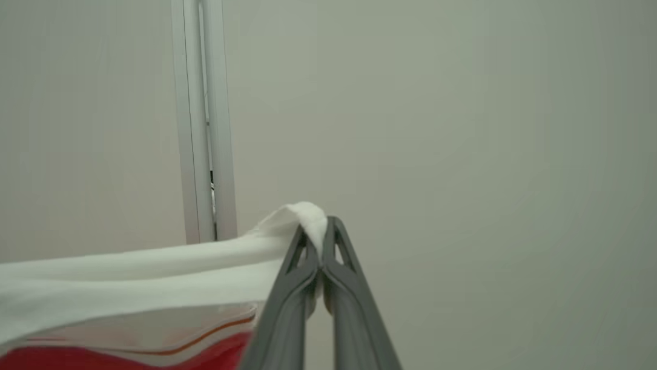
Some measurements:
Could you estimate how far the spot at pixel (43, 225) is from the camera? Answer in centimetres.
Roughly 38.3 cm.
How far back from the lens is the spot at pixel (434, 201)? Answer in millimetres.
Roughly 394 mm.
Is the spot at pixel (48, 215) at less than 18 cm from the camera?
Nope.
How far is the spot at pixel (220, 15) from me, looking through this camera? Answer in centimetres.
38.2 cm.
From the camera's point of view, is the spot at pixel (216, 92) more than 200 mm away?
Yep.
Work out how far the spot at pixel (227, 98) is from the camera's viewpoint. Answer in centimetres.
The spot at pixel (227, 98) sits about 39.1 cm away.
